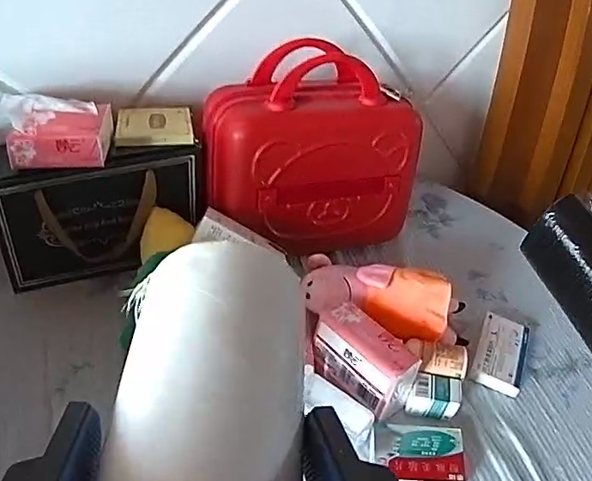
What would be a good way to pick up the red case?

Lift it by its top handles.

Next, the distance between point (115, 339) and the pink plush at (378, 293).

32.8 cm

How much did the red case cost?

The photo can't tell what the case cost.

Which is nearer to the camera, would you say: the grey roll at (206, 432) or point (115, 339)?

the grey roll at (206, 432)

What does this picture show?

A gripper holds a large white cylindrical object above a table with a red case, a black box, a plush toy, tissue packs and several small boxes.

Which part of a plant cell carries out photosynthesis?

The chloroplast carries out photosynthesis.

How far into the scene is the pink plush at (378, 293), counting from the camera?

61.7 cm

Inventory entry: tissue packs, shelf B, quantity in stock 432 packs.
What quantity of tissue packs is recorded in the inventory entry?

432 packs

